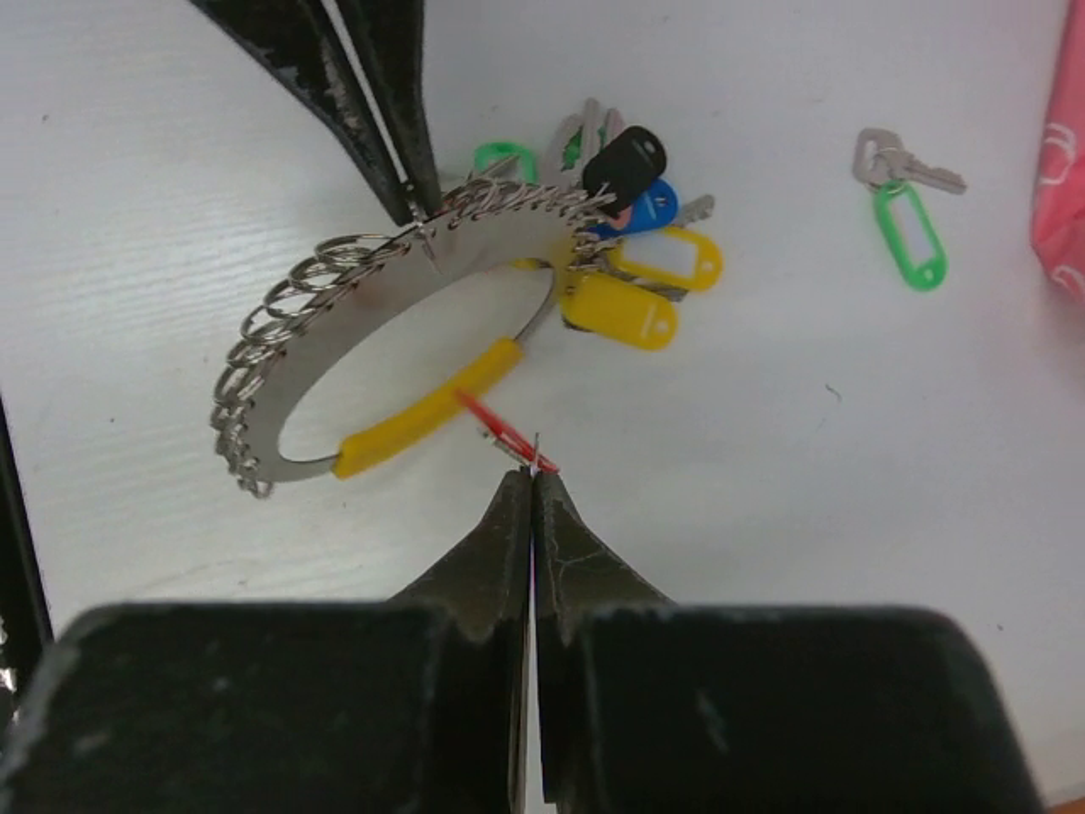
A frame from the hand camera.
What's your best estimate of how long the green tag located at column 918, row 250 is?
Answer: About 47 millimetres
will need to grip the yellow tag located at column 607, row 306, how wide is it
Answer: About 22 millimetres
